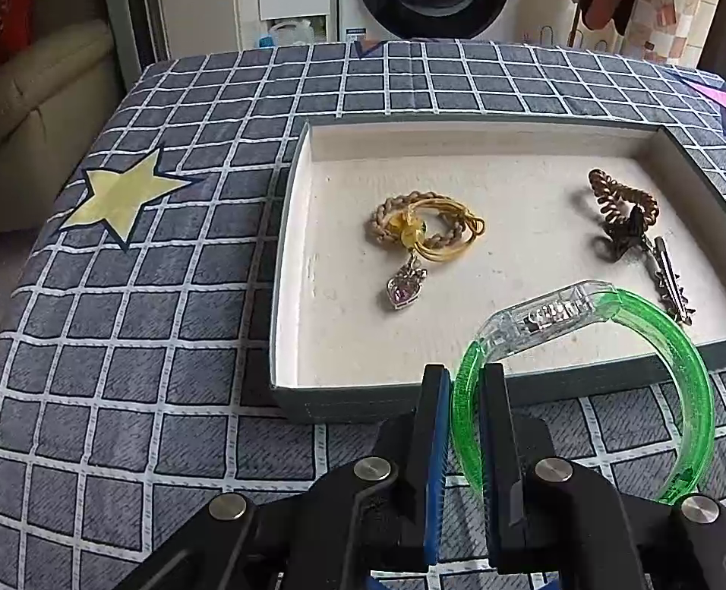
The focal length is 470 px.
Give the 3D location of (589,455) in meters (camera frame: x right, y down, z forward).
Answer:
(0.102, 0.078, 0.191)

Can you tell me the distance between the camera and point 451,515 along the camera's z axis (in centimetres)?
18.3

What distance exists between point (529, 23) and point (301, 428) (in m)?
1.55

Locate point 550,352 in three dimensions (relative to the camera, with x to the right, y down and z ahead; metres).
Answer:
(0.096, 0.031, 0.227)

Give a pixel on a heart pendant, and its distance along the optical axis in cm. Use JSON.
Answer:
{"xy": [405, 288], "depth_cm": 25.4}

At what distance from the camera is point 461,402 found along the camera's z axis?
12.1 cm

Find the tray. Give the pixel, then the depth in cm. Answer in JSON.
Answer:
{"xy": [287, 269], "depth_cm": 25.1}

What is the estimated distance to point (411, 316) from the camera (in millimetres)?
248

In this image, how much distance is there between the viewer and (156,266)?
28.6 centimetres

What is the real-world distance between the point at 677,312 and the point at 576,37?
1406 millimetres

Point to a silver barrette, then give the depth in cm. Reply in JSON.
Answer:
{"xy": [667, 280], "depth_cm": 23.9}

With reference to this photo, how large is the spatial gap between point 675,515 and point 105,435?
24.8 cm

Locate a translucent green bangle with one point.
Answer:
(696, 392)

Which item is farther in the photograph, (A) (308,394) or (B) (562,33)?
(B) (562,33)

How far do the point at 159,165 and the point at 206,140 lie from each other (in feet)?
0.16

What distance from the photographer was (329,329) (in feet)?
0.81

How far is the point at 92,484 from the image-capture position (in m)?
0.20

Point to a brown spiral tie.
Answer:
(622, 197)

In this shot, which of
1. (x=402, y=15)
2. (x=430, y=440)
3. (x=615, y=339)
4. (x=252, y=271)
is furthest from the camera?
(x=402, y=15)

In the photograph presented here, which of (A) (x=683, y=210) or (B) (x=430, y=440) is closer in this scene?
(B) (x=430, y=440)

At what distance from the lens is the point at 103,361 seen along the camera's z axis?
0.24 metres

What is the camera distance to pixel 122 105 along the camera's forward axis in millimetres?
435
